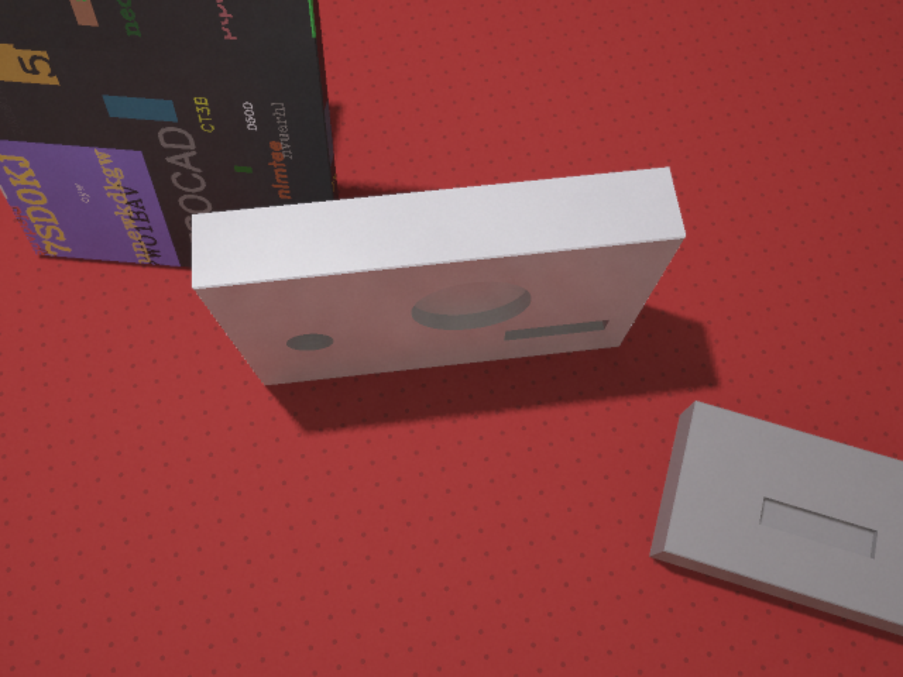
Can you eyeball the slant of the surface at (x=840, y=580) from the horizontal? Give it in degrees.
approximately 0°

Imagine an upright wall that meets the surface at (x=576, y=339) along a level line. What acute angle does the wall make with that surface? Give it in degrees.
approximately 1°

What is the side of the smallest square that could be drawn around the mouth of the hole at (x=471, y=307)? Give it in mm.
approximately 42 millimetres

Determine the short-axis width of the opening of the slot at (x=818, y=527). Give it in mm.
approximately 10 millimetres

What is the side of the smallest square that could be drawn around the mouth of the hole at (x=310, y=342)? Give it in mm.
approximately 17 millimetres

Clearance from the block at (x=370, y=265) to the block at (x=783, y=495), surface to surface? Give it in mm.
approximately 37 millimetres

